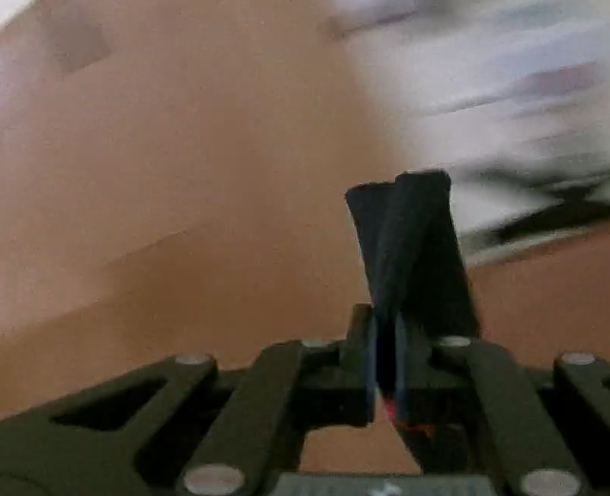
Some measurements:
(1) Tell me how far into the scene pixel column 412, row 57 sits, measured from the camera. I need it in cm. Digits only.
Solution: 32.2
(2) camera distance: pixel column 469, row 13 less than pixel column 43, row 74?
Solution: Yes.
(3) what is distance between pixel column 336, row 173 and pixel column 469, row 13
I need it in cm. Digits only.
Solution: 12.7
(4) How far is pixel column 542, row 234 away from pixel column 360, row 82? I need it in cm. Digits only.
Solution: 14.4
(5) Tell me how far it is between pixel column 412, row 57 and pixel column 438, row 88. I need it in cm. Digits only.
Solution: 2.5
